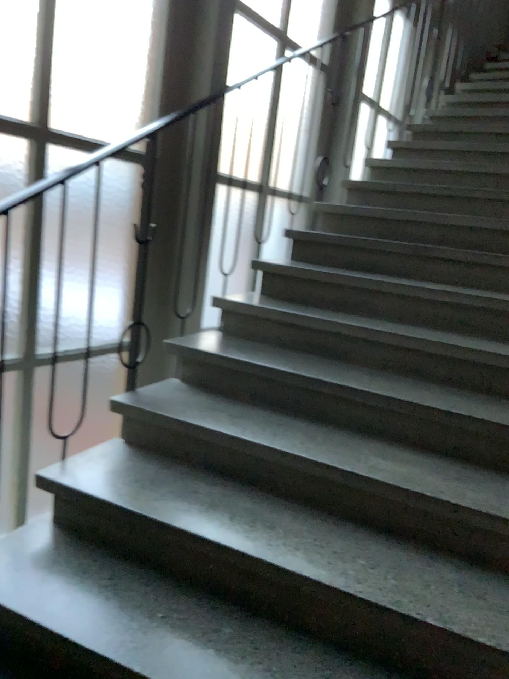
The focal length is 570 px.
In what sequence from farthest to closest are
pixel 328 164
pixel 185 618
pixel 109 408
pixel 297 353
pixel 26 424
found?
pixel 328 164
pixel 297 353
pixel 109 408
pixel 26 424
pixel 185 618

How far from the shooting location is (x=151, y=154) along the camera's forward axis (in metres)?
2.65

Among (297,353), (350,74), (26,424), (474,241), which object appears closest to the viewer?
(26,424)

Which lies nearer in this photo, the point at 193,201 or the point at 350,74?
the point at 193,201

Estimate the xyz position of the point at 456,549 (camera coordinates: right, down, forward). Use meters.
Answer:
(0.54, 0.58, 1.52)

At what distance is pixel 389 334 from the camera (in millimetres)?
2164

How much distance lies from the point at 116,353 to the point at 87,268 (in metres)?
0.76

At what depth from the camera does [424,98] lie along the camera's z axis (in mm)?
4406

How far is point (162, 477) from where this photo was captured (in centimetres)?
176

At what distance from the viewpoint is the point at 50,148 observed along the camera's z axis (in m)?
2.06

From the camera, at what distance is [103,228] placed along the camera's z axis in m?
1.93

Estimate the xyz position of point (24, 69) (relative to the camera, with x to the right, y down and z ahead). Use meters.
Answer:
(-0.80, -0.91, 1.98)

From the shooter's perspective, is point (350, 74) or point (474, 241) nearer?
point (474, 241)

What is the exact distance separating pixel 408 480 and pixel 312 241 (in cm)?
173

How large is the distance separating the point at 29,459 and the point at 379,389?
3.65 ft

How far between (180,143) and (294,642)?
2139mm

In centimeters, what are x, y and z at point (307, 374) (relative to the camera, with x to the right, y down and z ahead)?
(19, 14, 197)

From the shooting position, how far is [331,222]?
3195 millimetres

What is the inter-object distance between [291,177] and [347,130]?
1.82 feet

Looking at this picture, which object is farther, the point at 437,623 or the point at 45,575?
the point at 45,575

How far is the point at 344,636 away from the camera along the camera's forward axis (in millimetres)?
1365

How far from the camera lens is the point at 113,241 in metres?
1.96

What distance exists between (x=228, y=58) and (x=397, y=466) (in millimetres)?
1952
